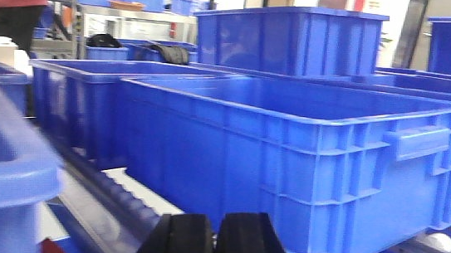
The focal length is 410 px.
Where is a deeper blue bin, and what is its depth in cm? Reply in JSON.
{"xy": [302, 41], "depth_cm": 95.2}
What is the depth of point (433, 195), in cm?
50.3
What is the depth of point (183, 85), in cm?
75.5
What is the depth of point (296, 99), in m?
0.759
